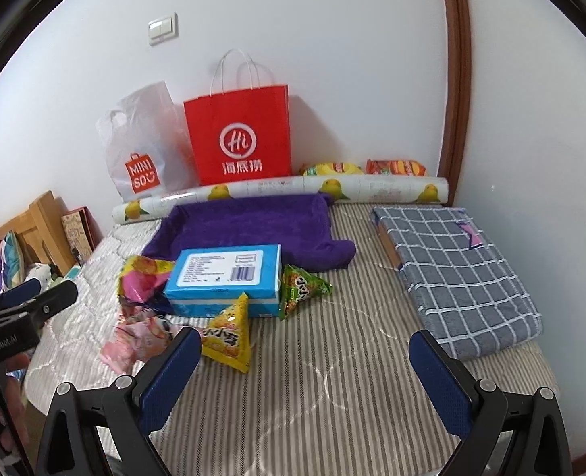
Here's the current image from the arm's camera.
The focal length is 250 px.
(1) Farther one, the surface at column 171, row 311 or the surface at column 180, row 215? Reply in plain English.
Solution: the surface at column 180, row 215
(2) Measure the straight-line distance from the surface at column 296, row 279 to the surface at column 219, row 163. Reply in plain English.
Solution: Best guess: 38.0cm.
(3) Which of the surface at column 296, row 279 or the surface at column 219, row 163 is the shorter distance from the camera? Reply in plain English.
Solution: The closer one is the surface at column 296, row 279.
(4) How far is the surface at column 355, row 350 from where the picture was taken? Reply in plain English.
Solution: 27.1cm, roughly.
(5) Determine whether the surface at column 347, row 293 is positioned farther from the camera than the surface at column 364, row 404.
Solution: Yes
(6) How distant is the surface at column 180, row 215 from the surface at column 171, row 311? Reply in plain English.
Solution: Best guess: 27.1cm.
